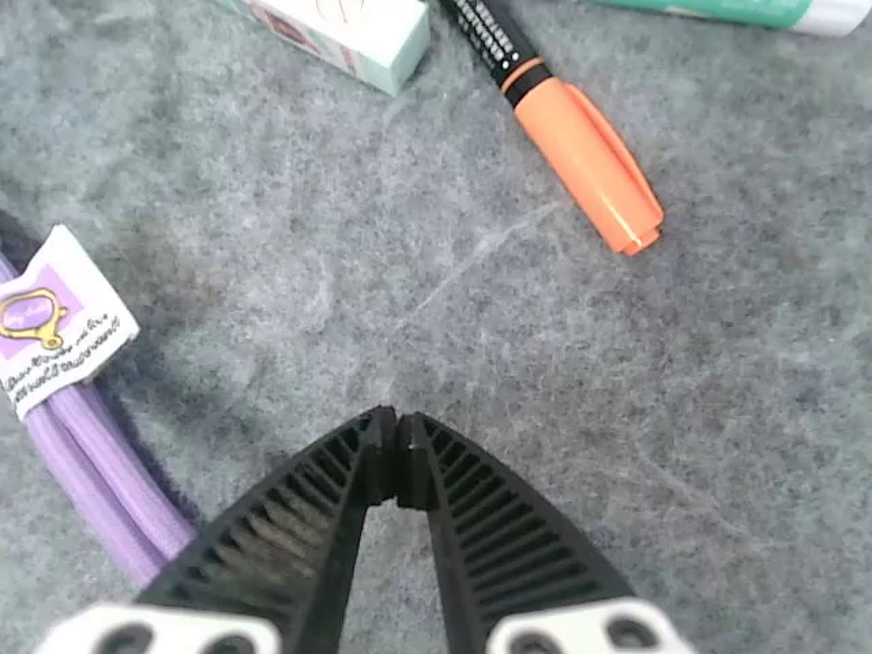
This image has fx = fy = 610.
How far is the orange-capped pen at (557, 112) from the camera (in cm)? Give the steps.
Physical span ≈ 1.5 cm
Edge pixels: (528, 134), (584, 94)
Apparent span = √((584 - 528)² + (134 - 94)²) = 69 px
Distance from the camera = focal length × physical span / apparent span = 610 × 1.5 / 69 = 13.3 cm
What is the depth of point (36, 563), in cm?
13.7
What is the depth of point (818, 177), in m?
0.148
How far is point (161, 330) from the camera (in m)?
0.144
